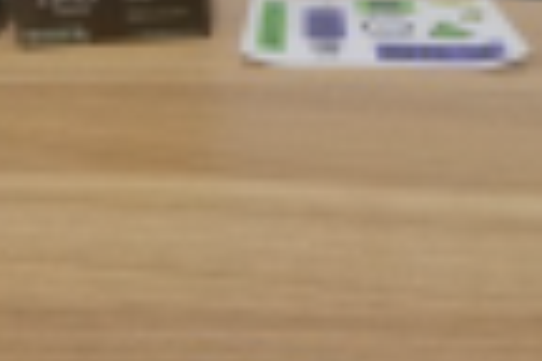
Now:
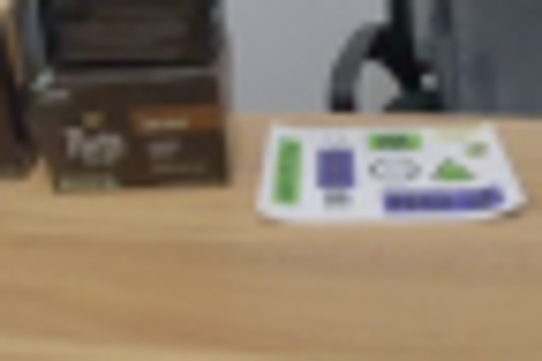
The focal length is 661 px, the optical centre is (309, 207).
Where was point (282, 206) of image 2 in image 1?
[267, 51]
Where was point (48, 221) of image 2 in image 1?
[13, 72]
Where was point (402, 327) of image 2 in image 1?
[406, 156]
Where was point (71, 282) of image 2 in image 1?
[31, 121]
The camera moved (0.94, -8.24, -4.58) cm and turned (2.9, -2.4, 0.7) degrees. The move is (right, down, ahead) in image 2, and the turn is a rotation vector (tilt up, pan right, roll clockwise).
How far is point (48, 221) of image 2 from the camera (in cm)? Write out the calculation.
Match in image 1: (13, 72)
Lens distortion: too large to triangulate
Depth by eye: about 48.5 cm
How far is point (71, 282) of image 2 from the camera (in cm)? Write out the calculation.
Match in image 1: (31, 121)
Lens distortion: too large to triangulate
Depth by eye: about 42.9 cm
